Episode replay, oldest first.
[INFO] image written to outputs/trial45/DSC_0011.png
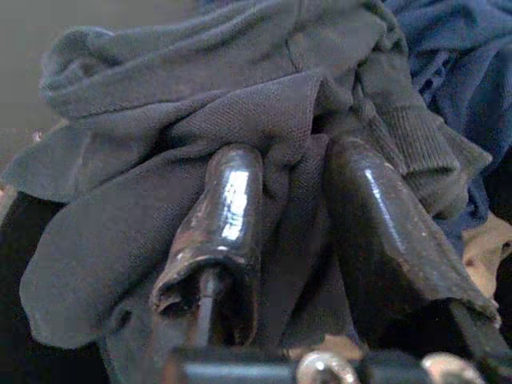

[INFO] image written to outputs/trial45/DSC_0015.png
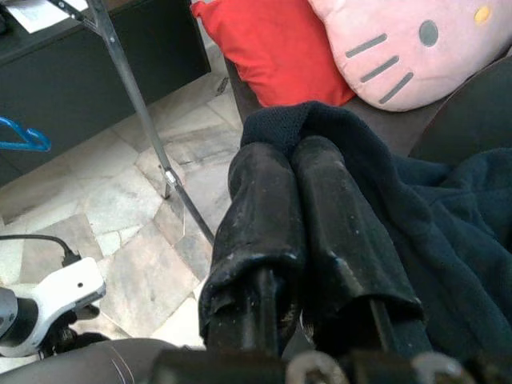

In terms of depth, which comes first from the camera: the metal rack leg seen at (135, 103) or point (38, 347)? Point (38, 347).
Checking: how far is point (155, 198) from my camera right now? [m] About 1.274 metres.
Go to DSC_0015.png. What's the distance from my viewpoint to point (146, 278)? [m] About 1.060 metres.
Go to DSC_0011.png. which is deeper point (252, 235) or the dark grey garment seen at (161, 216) The dark grey garment seen at (161, 216).
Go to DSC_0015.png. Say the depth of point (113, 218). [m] About 1.259 metres.
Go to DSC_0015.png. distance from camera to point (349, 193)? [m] About 0.065 metres.
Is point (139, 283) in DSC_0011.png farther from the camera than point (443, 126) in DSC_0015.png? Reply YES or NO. NO.
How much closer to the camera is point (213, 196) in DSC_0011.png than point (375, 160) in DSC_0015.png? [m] 0.042 metres.
